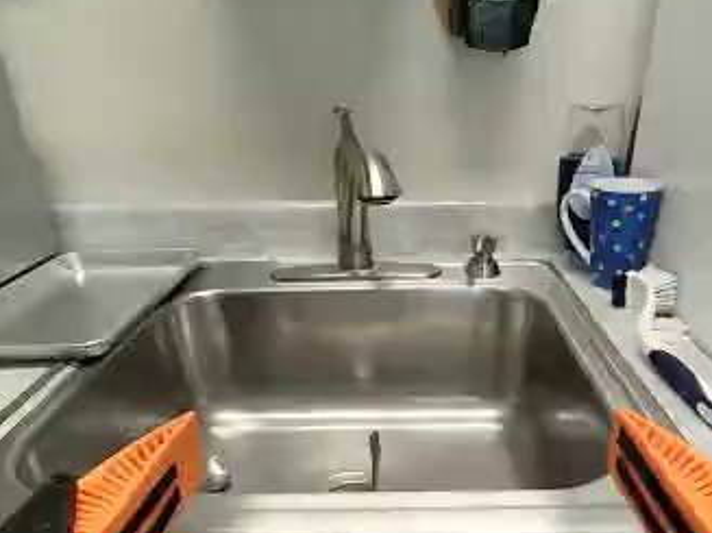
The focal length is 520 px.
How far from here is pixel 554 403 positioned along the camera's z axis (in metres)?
0.607

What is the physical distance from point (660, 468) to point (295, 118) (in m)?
0.790

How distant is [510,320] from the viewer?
73.2 cm

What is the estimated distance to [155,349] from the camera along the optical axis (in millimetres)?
697

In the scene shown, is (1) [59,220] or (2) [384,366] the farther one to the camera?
(1) [59,220]

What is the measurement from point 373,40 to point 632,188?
16.89 inches

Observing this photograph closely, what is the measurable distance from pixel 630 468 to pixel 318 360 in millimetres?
662

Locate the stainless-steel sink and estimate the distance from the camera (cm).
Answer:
(362, 351), 78.4 cm

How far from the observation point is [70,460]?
0.522 meters

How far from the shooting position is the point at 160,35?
82.4cm

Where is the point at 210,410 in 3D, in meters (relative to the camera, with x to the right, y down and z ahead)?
(-0.219, 0.220, 0.794)

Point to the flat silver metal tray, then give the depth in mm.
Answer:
(59, 305), 748 mm

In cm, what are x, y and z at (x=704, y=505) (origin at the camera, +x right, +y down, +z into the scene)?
(8.6, 5.9, 11.7)

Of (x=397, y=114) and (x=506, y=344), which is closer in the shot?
(x=506, y=344)

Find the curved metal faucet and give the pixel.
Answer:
(353,186)

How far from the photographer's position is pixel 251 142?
0.868m

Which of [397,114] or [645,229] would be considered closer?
[645,229]

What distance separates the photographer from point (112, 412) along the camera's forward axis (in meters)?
0.603

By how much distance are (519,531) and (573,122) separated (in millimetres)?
640

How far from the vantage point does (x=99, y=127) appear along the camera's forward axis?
87.7 centimetres
